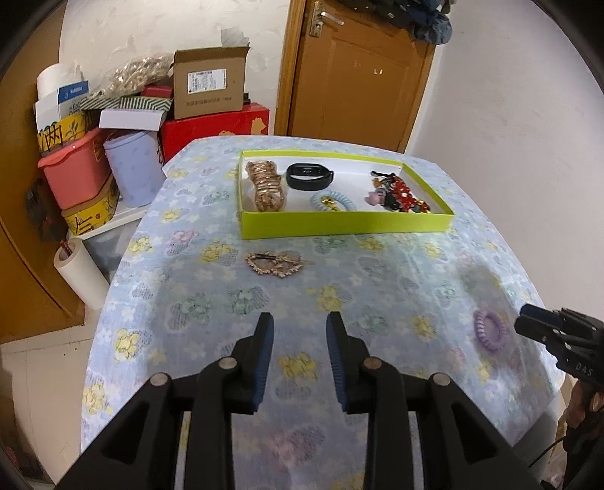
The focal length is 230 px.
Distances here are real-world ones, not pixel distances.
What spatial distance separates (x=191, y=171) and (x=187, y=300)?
231 millimetres

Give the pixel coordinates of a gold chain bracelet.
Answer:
[266,185]

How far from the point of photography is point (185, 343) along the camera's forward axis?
0.483 ft

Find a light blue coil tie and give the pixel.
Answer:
(332,202)

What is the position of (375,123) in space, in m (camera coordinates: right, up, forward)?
(0.424, 0.752, 1.086)

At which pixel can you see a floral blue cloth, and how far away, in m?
(378, 283), 0.209 m

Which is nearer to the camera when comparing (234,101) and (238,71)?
(238,71)

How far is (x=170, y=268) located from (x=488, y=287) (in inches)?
14.36

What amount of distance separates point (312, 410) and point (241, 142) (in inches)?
17.28

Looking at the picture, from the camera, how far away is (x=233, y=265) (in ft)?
0.661

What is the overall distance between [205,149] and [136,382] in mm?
391

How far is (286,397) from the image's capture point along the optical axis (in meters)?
0.133

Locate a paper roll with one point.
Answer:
(81,273)

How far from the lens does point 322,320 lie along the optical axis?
0.579 ft

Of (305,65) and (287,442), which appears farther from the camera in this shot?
(305,65)

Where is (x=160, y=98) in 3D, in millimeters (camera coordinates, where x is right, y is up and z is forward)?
(-411, 478, 475)

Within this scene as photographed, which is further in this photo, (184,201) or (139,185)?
(139,185)

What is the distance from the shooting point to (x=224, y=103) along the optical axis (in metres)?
0.636

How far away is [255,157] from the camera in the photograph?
0.306 m

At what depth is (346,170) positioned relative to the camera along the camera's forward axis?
0.352 meters

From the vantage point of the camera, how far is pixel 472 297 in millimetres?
211

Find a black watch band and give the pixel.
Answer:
(310, 175)

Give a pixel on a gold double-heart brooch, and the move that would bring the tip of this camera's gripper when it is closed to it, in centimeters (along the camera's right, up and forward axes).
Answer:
[274,264], offset (-2.2, 3.0, 7.7)
